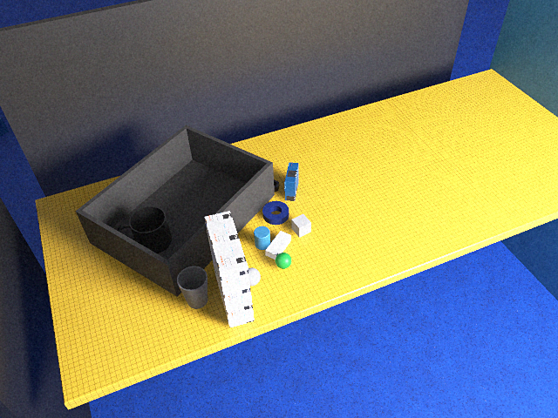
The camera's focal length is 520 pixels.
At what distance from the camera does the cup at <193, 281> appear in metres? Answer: It's 1.19 metres away.
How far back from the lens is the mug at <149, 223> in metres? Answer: Close to 1.34 metres.
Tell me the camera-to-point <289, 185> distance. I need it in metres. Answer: Around 1.38 metres.
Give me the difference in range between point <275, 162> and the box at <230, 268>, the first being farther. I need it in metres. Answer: About 0.52 metres.
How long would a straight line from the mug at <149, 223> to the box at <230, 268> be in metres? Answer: ~0.42 metres
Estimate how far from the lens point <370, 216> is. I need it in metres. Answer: I'd say 1.37 metres.
